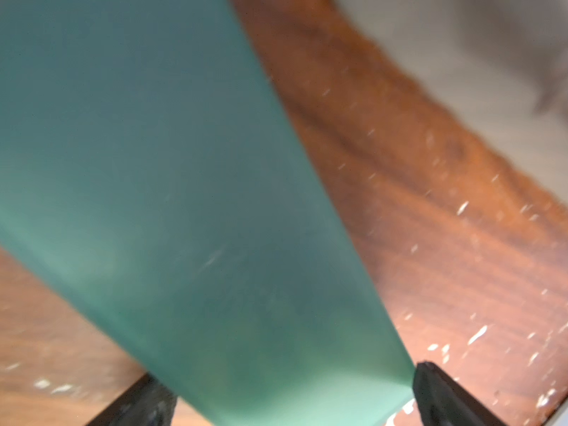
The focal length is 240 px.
### What's the camera's distance to the surface at (x=453, y=253), in centimeters? A rough figure will do. Leave out the unit.
12

### I'm trying to figure out if the surface at (x=507, y=383) or the surface at (x=324, y=39) is closer to the camera. Which?
surface at (x=324, y=39)

### Who is nearer to the camera, the surface at (x=380, y=136) or the surface at (x=422, y=323)?
surface at (x=380, y=136)

### how far away is the surface at (x=452, y=178) from the camera in this shot
(Unit: centimeters) A rough figure will do. Leave out the unit.
11

### Roughly how far is the surface at (x=109, y=349) from the surface at (x=507, y=383) in the actual scene, in centimeters? A rough figure will do. Leave out the unit.
25

### The surface at (x=109, y=349) is how far from the camera, in centimeters? A rough figure will do. Leave out the unit.
9

